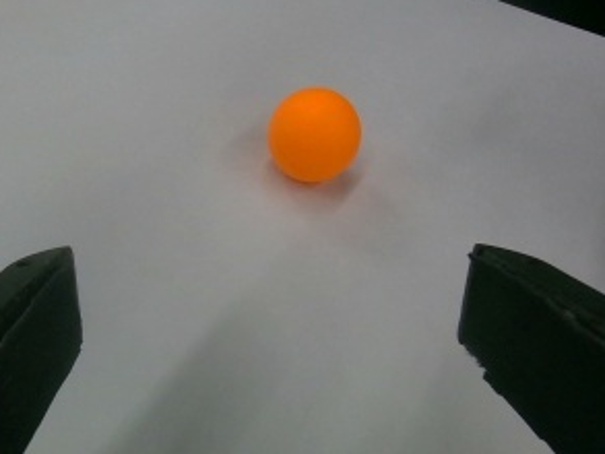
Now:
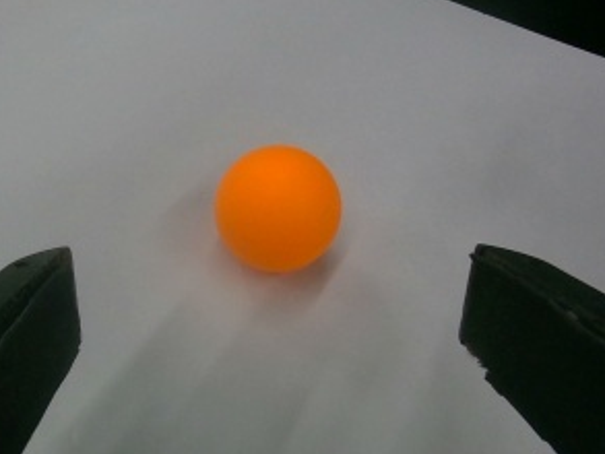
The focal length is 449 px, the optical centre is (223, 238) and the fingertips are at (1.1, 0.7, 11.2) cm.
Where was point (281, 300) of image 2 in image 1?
[316, 205]
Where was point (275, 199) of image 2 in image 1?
[313, 124]
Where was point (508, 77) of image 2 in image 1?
[506, 49]
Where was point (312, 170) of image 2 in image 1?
[340, 105]
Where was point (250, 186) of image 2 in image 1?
[295, 116]
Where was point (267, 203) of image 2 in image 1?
[307, 127]
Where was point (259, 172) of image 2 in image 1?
[301, 106]
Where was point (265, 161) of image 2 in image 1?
[306, 100]
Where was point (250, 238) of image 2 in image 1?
[294, 157]
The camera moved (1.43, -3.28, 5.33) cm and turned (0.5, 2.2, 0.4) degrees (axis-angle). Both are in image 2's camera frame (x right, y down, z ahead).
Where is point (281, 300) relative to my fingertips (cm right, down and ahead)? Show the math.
In image 1: (316, 205)
Lens distortion: small
Corrected for the turn = (316, 205) rotated by (-0.5, -2.2, -0.4) degrees = (298, 209)
Disparity in y = 209 - 300 = -91 px
Pixels from centre = 209 - 238 = -29 px
Depth = (focal length * move down - pixels from centre * move ahead) / disparity = (449 * (-3.28) - (-29) * 5.33) / (-91) = (-1472.72 - (-154.57)) / (-91) = -1318.15 / (-91) = 14.5 cm
Right of the camera = (x - centre x) * depth / focal length = (281 - 223) * 14.5 / 449 = 1.9 cm
Down from the camera = (y - centre y) * depth / focal length = (300 - 238) * 14.5 / 449 = 2.0 cm
Offset = (right, down, depth) - fingertips = (1.9, 2.0, 14.5) - (1.1, 0.7, 11.2) = (0.8, 1.3, 3.3) cm
Between the fingers? no
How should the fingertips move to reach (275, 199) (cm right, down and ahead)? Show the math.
In image 1: (313, 124)
Lens distortion: small
Corrected for the turn = (313, 124) rotated by (-0.5, -2.2, -0.4) degrees = (294, 128)
Disparity in y = 128 - 199 = -71 px
Pixels from centre = 128 - 238 = -110 px
Depth = (focal length * move down - pixels from centre * move ahead) / disparity = (449 * (-3.28) - (-110) * 5.33) / (-71) = (-1472.72 - (-586.3)) / (-71) = -886.42 / (-71) = 12.5 cm
Right of the camera = (x - centre x) * depth / focal length = (275 - 223) * 12.5 / 449 = 1.4 cm
Down from the camera = (y - centre y) * depth / focal length = (199 - 238) * 12.5 / 449 = -1.1 cm
Offset = (right, down, depth) - fingertips = (1.4, -1.1, 12.5) - (1.1, 0.7, 11.2) = (0.3, -1.8, 1.3) cm
Between the fingers? no
